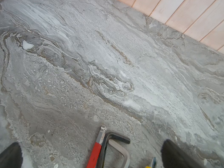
Q1. Tell me the distance from the camera to the red pencil seen at column 91, row 165. A rough figure will do.
A1. about 20 cm

Q2. Would the tool's pointing direction hit within 5 cm of the red pencil seen at column 91, row 165?
A2. no

